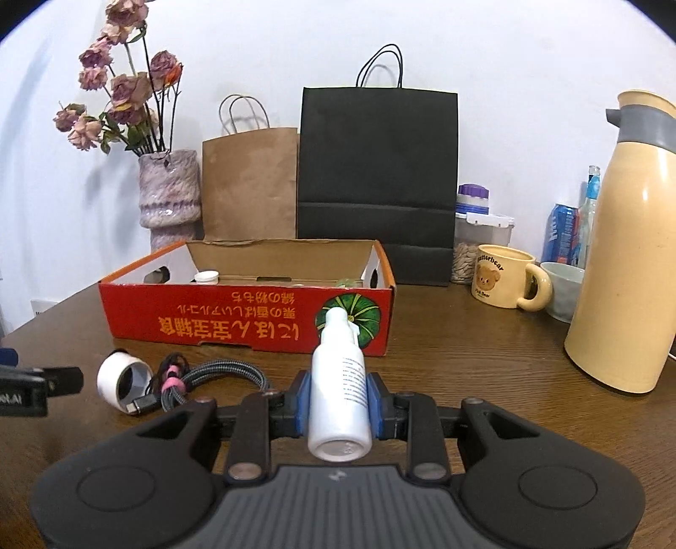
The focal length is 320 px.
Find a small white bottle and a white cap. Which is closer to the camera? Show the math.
Small white bottle: pixel (339, 429), depth ≈ 10.4 cm
White cap: pixel (339, 330), depth ≈ 16.4 cm
Depths: 10.4 < 16.4
Closer: small white bottle
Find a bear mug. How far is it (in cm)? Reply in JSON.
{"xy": [503, 271], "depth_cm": 41.1}
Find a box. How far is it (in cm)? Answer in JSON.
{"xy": [273, 296], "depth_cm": 28.1}
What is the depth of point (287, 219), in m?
0.548
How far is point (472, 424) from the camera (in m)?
0.076
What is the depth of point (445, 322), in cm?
38.2
